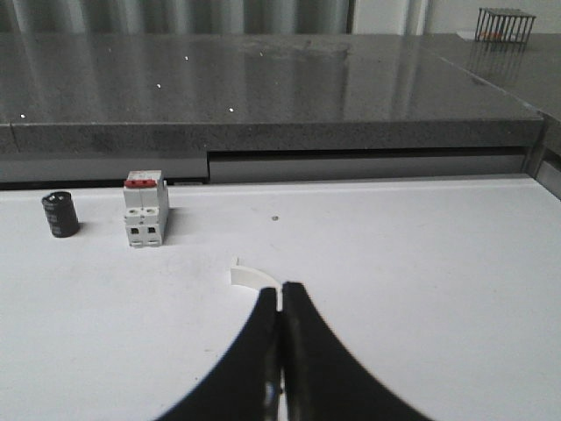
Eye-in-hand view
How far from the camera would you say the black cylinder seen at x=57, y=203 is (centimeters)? 47.2
